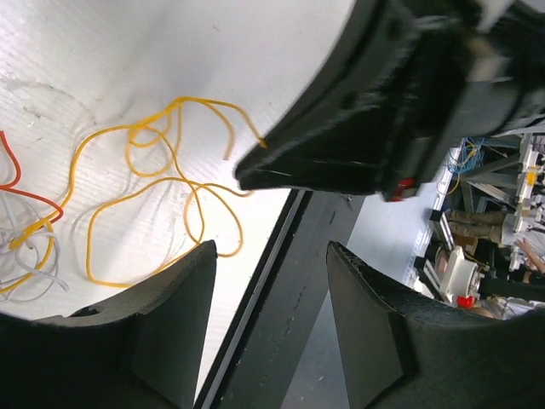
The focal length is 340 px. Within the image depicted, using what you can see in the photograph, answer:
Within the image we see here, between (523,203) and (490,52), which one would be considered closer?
(490,52)

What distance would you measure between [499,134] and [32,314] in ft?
0.93

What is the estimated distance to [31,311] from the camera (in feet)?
0.65

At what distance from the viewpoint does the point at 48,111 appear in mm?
183

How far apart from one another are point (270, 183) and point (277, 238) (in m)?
0.18

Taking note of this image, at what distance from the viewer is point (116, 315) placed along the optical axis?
69 millimetres

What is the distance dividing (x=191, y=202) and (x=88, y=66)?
0.12m

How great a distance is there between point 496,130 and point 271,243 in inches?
9.51

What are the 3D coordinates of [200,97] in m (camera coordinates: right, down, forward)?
(-0.057, -0.086, 0.257)

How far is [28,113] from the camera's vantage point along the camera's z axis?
17.6cm

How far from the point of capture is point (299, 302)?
42.4cm

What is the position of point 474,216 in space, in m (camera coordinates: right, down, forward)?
(2.648, 0.081, 4.385)

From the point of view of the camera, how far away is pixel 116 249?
0.23 meters

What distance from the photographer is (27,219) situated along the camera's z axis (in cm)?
18.6

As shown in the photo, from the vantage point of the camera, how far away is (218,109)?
0.27 metres

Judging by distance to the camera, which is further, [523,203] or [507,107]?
[523,203]

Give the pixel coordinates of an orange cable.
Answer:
[167, 178]
